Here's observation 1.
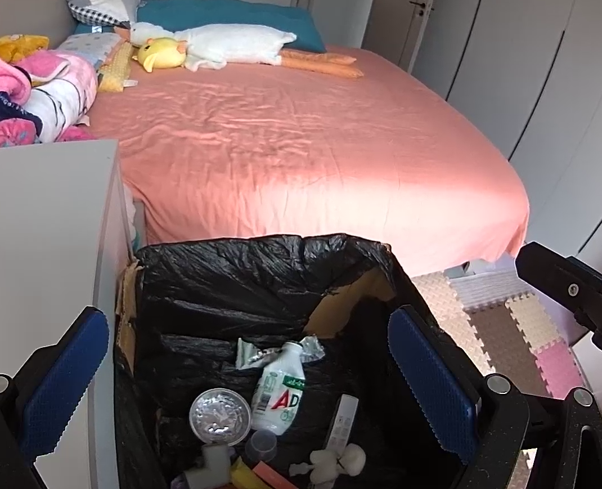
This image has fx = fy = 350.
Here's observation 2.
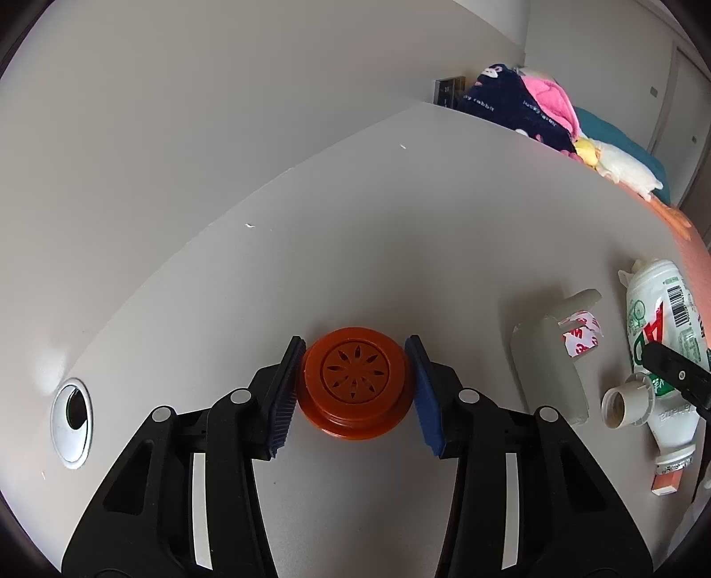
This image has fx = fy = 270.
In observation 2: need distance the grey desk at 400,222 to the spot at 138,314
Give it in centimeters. Somewhere around 18.8 cm.
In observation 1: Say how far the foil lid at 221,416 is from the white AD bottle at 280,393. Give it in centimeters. Around 8.6 cm.
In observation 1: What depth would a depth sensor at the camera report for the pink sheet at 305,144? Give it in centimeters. The depth is 98.8 cm.
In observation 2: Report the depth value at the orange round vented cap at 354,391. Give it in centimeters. Looks like 8.5 cm.
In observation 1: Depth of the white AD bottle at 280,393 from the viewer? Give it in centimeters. It's 44.8 cm away.
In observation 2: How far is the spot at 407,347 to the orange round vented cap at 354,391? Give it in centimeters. My estimate is 3.3 cm.
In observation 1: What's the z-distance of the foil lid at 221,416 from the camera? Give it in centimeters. I'd say 41.5 cm.
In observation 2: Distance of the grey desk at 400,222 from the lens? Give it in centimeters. 18.2 cm or so.
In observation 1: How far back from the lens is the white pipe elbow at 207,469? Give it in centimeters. It's 34.1 cm away.
